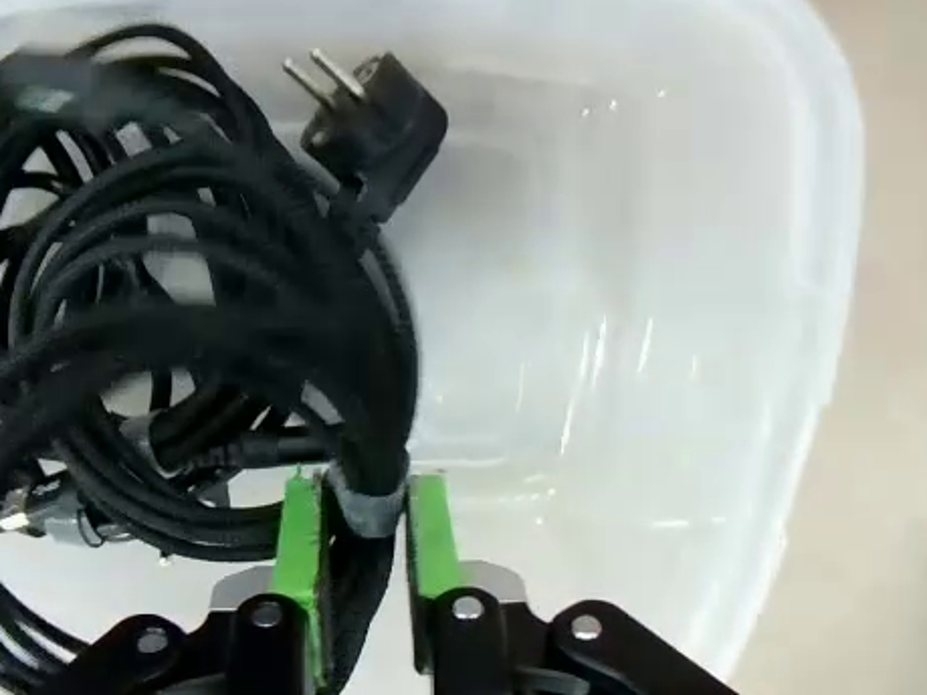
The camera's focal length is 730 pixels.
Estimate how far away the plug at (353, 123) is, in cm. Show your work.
Real span ≈ 3.4 cm
Edges: (316, 158), (409, 72)
Apparent span = √((409 − 316)² + (158 − 72)²) = 127 px
Distance from the camera = focal length × real span / apparent span = 730 × 3.4 / 127 = 19.5 cm
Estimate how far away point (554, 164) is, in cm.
22.9
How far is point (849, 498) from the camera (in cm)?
27.1
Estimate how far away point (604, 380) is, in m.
0.259
